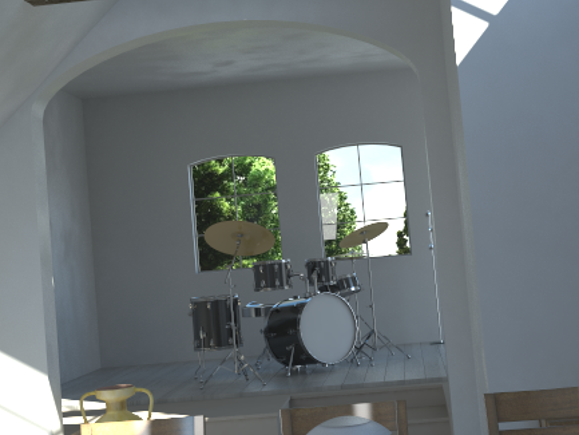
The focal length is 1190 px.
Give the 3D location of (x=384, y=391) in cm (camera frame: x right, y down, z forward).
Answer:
(73, 133, 920)

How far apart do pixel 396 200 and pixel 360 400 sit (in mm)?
4007

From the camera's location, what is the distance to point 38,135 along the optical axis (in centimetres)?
798

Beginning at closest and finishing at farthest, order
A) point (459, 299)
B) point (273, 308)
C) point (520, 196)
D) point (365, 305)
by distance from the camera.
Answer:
point (520, 196)
point (459, 299)
point (273, 308)
point (365, 305)

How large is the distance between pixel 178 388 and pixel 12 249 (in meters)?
2.79

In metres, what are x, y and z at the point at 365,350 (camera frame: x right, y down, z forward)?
(0.79, 1.36, 12.34)

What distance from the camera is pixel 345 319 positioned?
10.6 metres

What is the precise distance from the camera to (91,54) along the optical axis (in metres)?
7.81

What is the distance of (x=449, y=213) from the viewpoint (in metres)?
7.56

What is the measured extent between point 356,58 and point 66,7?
16.6 feet

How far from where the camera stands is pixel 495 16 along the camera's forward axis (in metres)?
6.30

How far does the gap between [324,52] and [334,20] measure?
365cm

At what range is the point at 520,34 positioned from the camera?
6.28 m

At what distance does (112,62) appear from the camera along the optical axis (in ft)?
35.6

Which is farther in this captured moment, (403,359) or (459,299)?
(403,359)

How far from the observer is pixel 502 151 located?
628 centimetres

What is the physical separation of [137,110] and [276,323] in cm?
355

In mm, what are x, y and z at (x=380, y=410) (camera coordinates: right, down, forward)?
(333, 702, 4377)

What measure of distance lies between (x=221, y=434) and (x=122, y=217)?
16.6 feet

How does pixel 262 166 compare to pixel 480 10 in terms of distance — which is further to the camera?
pixel 262 166

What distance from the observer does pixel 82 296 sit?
12.5 metres

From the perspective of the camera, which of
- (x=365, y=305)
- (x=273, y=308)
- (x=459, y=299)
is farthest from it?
(x=365, y=305)

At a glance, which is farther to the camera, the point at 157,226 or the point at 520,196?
the point at 157,226
